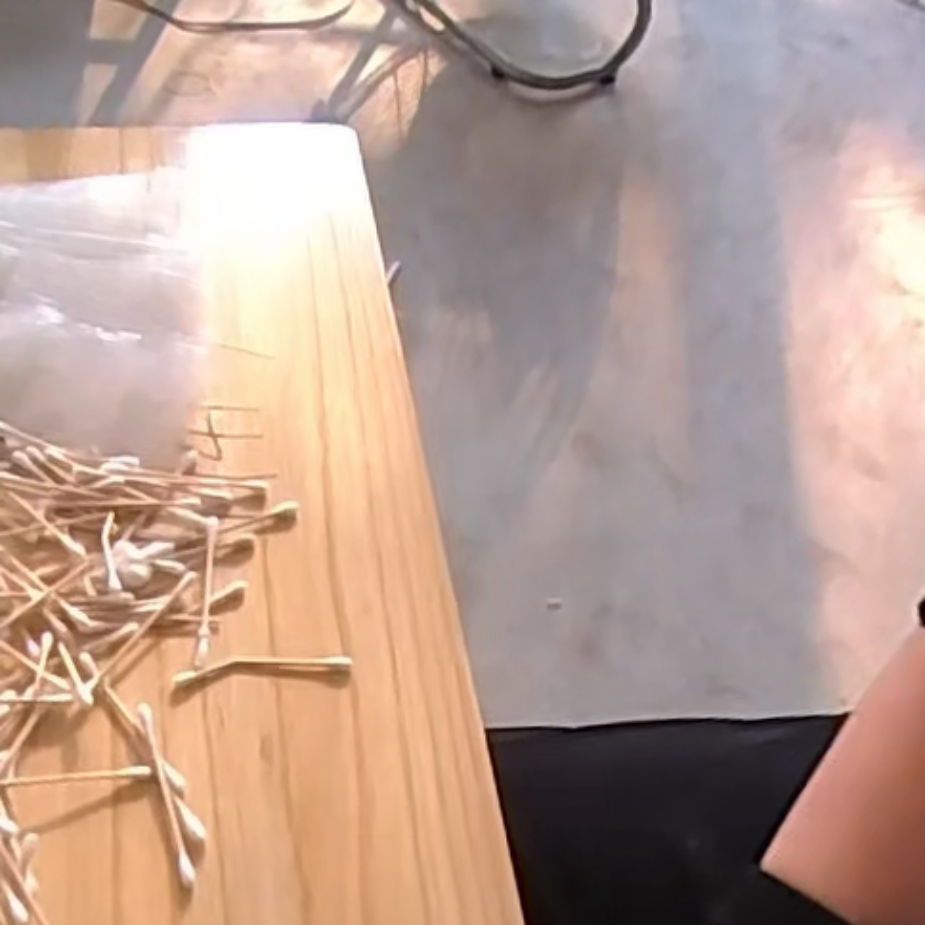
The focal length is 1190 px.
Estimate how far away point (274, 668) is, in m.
0.472
